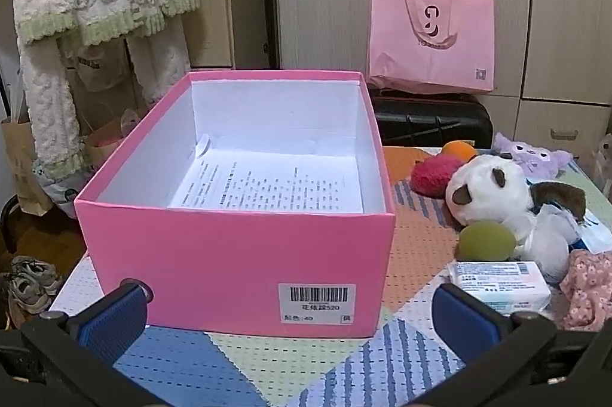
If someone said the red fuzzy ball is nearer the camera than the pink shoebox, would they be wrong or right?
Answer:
Wrong
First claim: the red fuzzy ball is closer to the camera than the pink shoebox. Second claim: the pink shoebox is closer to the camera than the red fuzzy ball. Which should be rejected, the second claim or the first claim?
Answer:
The first claim
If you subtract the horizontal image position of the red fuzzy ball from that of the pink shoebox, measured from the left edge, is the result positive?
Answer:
No
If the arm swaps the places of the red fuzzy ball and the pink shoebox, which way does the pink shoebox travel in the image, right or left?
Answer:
Right
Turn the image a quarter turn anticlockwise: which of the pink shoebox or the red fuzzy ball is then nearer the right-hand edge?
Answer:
The pink shoebox
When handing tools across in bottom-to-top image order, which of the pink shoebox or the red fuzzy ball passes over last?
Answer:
The red fuzzy ball
